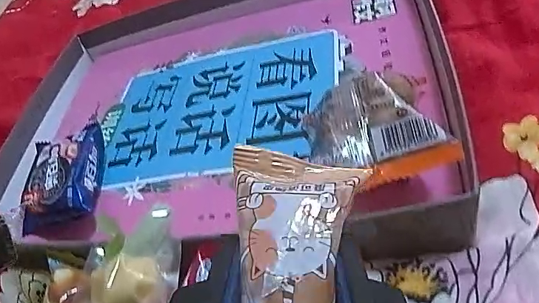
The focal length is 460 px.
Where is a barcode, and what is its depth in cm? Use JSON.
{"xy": [395, 138], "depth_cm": 17.8}
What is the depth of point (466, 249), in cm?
17.1
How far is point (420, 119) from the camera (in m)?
0.177
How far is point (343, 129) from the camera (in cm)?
18.8
